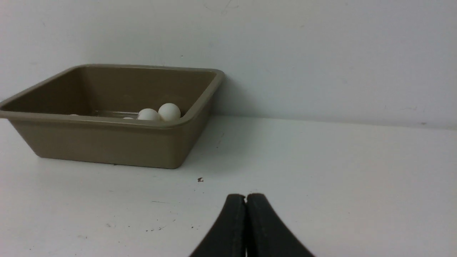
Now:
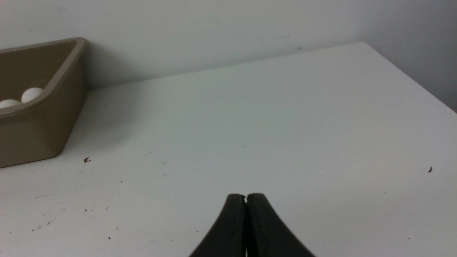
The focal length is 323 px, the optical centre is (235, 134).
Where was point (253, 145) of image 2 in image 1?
[359, 215]
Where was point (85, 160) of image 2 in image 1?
[198, 180]
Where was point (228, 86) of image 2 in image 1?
[342, 145]
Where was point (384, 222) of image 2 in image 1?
out of view
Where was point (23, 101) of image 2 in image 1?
[162, 114]
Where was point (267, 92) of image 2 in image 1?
[383, 162]
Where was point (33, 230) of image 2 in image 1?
[146, 230]
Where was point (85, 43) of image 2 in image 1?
[222, 76]
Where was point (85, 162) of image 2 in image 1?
[198, 182]
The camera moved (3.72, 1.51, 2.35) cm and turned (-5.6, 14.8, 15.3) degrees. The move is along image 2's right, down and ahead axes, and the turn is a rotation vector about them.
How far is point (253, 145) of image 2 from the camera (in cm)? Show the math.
Same point in image 1: (359, 215)
Lens distortion: small
Corrected for the turn = (359, 215) rotated by (5.6, -14.8, -15.3) degrees = (281, 156)
Parallax in x = 281 - 253 = 28 px
Pixels from centre = 281 - 235 = 46 px
Depth = (focal length · move right - pixels from centre · move ahead) / parallax = (323 · 3.72 - 46 · 2.35) / 28 = (1201.56 - 108.1) / 28 = 1093.46 / 28 = 39.1 cm
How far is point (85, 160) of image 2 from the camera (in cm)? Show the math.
Same point in image 1: (198, 180)
Lens distortion: small
Corrected for the turn = (198, 180) rotated by (5.6, -14.8, -15.3) degrees = (121, 170)
Parallax in x = 121 - 85 = 36 px
Pixels from centre = 121 - 235 = -114 px
Depth = (focal length · move right - pixels from centre · move ahead) / parallax = (323 · 3.72 - (-114) · 2.35) / 36 = (1201.56 - (-267.9)) / 36 = 1469.46 / 36 = 40.8 cm
